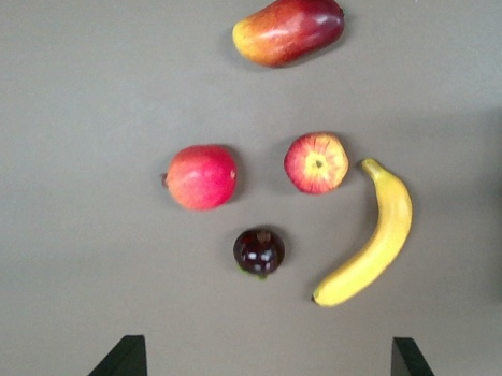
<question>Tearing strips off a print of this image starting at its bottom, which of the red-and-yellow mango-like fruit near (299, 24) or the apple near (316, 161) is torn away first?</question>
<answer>The apple</answer>
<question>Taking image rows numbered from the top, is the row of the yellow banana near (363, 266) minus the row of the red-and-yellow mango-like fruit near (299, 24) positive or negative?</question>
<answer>Positive</answer>
